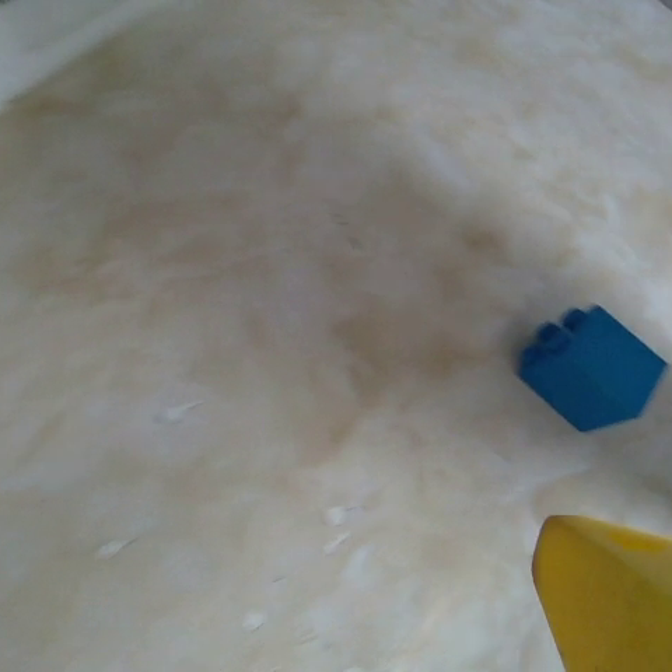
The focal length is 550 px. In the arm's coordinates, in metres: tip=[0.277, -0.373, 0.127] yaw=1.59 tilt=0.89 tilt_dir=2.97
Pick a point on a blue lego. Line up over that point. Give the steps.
Blue lego: pixel (591, 367)
Where the gripper would land: (187, 560)
Offset right in the picture ≈ 0.156 m
Offset up in the picture ≈ 0.075 m
Picture right, in the arm's axes = (cos(yaw), sin(yaw)) = (cos(1.59), sin(1.59)) = (-0.019, 1.000)
Picture up, in the arm's axes = (-sin(yaw), cos(yaw)) = (-1.000, -0.019)
Move = offset right × picture right + offset up × picture up = 0.156 × (-0.019, 1.000) + 0.075 × (-1.000, -0.019) = (-0.078, 0.155) m
Target = tip + move = (0.277, -0.373) + (-0.078, 0.155) = (0.199, -0.218) m
Length of the move = √((-0.078)² + 0.155²) = 0.174 m
Lined up to begin with (within 0.02 m)? 0.174 ≥ 0.02, so no
